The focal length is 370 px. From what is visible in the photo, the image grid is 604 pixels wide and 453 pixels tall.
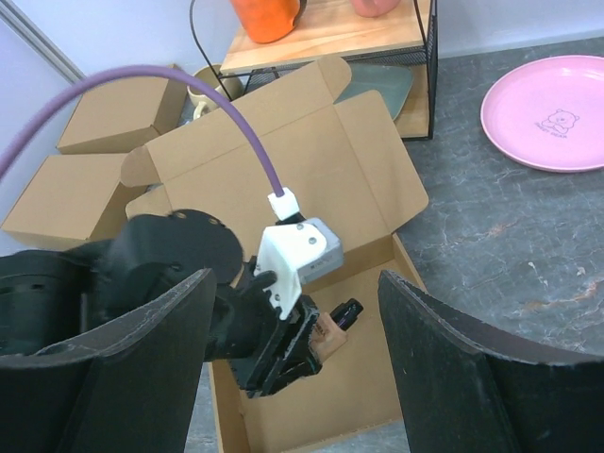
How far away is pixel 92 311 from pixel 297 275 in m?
0.13

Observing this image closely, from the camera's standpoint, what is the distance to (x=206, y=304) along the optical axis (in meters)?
0.14

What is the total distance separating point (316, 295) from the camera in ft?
1.62

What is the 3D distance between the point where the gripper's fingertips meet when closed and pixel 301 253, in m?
0.12

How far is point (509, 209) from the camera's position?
465 mm

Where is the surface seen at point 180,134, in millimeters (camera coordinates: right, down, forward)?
(-159, -123, 489)

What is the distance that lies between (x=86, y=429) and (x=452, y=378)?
0.236 ft

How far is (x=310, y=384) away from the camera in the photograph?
439 millimetres

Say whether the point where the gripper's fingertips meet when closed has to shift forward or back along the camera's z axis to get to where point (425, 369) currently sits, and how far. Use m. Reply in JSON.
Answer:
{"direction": "back", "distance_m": 0.053}

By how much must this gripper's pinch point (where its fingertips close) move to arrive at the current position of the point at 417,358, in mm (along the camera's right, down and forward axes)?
(34, 16, -47)

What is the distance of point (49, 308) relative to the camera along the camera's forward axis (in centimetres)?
20.7

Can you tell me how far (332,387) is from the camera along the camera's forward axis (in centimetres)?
43.0

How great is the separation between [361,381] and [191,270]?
0.987ft

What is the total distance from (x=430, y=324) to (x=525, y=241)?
0.42m

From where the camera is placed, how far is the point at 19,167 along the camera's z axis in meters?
0.77

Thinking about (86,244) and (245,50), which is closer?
(86,244)

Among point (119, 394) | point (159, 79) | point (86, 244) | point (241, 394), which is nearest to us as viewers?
point (119, 394)

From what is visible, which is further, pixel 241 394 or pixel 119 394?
pixel 241 394

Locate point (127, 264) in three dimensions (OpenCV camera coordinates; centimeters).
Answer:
(-9.0, 2.0, 19.3)

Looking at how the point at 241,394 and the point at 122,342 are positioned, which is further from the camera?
the point at 241,394

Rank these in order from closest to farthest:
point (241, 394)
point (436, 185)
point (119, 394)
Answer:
point (119, 394)
point (241, 394)
point (436, 185)

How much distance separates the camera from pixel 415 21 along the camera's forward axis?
44.1 centimetres

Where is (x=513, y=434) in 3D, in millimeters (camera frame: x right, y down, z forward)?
(36, 35, 61)

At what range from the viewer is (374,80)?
60.8 centimetres

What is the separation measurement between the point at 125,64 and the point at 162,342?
918 millimetres

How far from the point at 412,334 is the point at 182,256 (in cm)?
13.7

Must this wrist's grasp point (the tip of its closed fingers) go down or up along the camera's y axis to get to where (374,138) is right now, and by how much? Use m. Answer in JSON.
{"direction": "up", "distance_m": 0.127}
